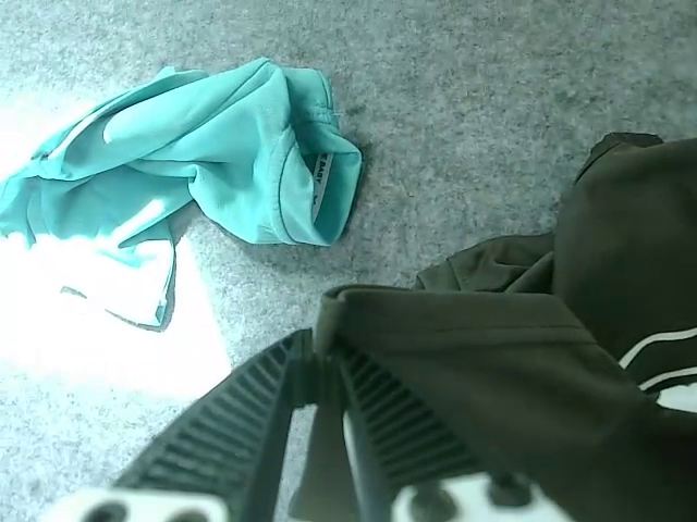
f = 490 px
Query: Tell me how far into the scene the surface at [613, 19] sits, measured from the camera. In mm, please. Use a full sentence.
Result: Relative to the camera, the surface at [613, 19] sits at a depth of 278 mm.
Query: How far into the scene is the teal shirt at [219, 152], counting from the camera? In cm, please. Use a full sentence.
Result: The teal shirt at [219, 152] appears at a camera distance of 26.5 cm.
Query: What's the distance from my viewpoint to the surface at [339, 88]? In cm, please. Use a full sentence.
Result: In this image, the depth of the surface at [339, 88] is roughly 30.4 cm.
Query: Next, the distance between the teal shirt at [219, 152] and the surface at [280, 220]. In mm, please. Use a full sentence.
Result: The vector from the teal shirt at [219, 152] to the surface at [280, 220] has a length of 54 mm.
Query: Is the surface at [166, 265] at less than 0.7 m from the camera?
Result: yes
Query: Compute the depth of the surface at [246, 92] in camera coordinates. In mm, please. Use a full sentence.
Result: The camera is separated from the surface at [246, 92] by 248 mm.
